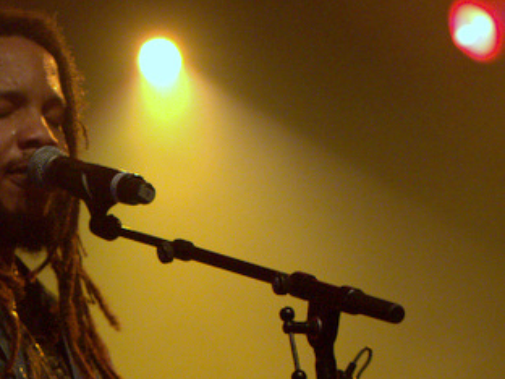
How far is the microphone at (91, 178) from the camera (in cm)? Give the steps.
Opposite edges: (28, 161), (151, 202)
True size across the line of sight: about 15.3 cm
Size in pixels = sqrt((151 - 28)^2 + (202 - 161)^2) = 130 px
Focal length: about 4480 px
Depth = focal length * true size / size in pixels = 4480 * 15.3 / 130 = 527.3 cm
